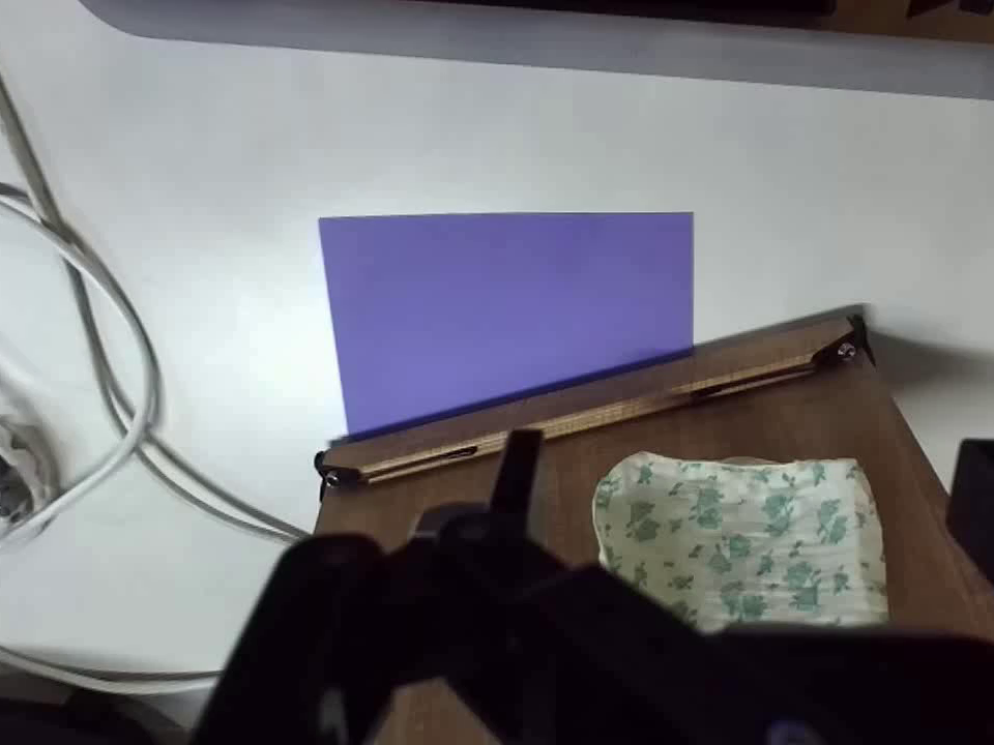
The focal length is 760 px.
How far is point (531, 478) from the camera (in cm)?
13.4
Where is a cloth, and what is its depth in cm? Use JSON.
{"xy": [740, 527], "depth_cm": 42.4}
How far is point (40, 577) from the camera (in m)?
0.62
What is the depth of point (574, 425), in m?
0.52
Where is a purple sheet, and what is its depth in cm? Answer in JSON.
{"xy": [513, 309], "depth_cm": 54.0}
